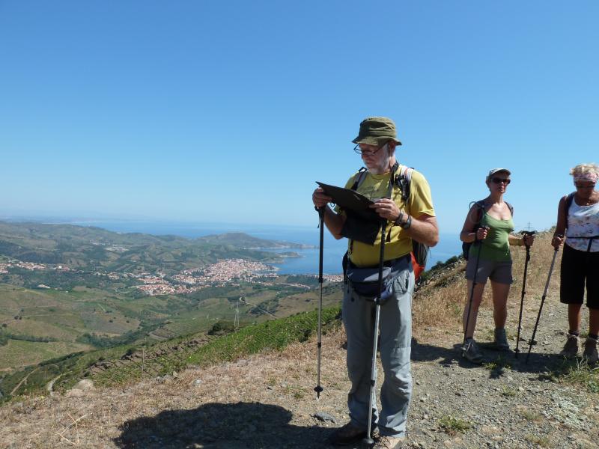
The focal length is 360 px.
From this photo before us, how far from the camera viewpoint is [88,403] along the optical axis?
4.43 m

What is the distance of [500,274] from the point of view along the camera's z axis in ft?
17.3

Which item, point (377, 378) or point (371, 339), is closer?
point (371, 339)

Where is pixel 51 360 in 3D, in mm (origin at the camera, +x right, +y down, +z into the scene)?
(-38109, 20865, 54688)

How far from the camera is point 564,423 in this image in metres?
3.56

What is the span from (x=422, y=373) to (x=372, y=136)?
12.0 feet

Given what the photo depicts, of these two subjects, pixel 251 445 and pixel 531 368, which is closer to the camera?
pixel 251 445

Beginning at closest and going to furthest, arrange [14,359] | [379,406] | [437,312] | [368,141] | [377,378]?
[368,141] < [379,406] < [377,378] < [437,312] < [14,359]

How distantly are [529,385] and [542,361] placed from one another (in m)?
1.01

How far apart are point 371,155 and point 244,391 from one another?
3477 millimetres

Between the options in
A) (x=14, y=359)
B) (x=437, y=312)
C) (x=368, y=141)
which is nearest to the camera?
(x=368, y=141)

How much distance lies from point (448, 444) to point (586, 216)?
11.6ft

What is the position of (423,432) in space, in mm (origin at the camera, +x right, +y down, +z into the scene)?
(1219, 2051, 3504)

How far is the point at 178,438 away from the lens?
3.56m

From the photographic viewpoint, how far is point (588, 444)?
3.20 m

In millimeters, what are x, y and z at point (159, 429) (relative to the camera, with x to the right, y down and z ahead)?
(-1455, 2141, 3711)

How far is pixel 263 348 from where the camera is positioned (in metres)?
7.44

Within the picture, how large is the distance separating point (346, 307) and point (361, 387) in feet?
2.49

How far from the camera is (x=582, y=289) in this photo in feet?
16.2

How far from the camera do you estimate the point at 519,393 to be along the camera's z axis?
4266 mm

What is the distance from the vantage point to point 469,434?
136 inches

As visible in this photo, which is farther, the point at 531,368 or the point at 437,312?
the point at 437,312

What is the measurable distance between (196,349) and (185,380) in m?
17.7
